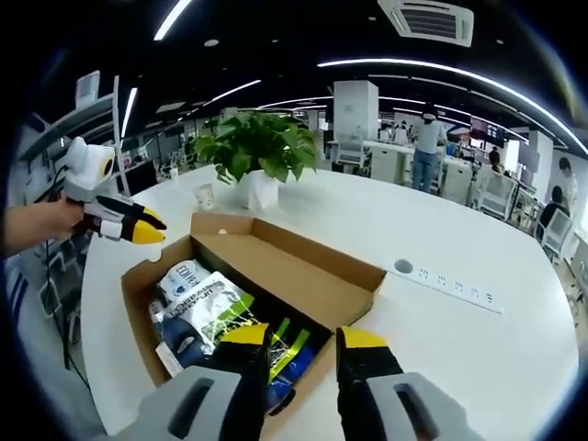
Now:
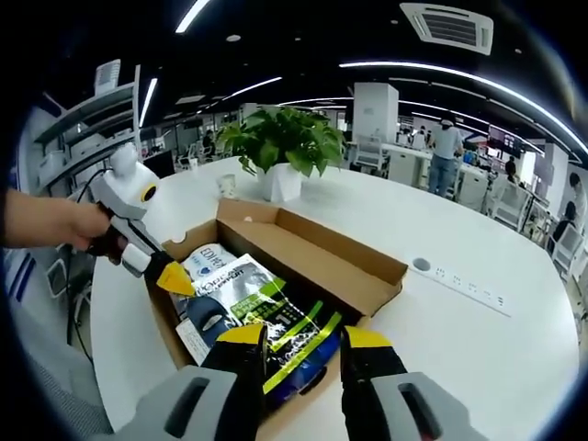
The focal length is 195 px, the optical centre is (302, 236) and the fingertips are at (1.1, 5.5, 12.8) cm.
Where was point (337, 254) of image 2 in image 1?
[314, 263]
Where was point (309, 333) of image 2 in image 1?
[277, 351]
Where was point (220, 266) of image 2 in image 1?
[194, 285]
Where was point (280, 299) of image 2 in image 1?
[248, 317]
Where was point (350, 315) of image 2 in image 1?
[319, 332]
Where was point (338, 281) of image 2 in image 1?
[311, 293]
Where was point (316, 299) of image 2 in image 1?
[283, 316]
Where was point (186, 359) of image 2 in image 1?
[166, 378]
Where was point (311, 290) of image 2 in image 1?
[278, 306]
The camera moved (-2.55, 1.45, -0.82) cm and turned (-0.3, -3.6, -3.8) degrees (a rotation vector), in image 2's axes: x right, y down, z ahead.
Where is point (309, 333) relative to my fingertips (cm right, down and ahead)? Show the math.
Same point in image 1: (277, 351)
Lens distortion: too large to triangulate
Estimated depth ≈ 16.8 cm
Right of the camera ≈ 0.6 cm
Down from the camera ≈ 9.1 cm
Offset = (right, down, depth) - fingertips = (0.6, 9.1, 16.8) - (1.1, 5.5, 12.8) = (-0.5, 3.6, 4.0) cm
Is that point where the fingertips would close? no
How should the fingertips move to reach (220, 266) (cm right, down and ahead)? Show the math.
Same point in image 1: (194, 285)
Lens distortion: too large to triangulate
Estimated depth ≈ 25.0 cm
Right of the camera ≈ -11.4 cm
Down from the camera ≈ 4.2 cm
Offset = (right, down, depth) - fingertips = (-11.4, 4.2, 25.0) - (1.1, 5.5, 12.8) = (-12.5, -1.3, 12.2) cm
Is that point where the fingertips would close? no
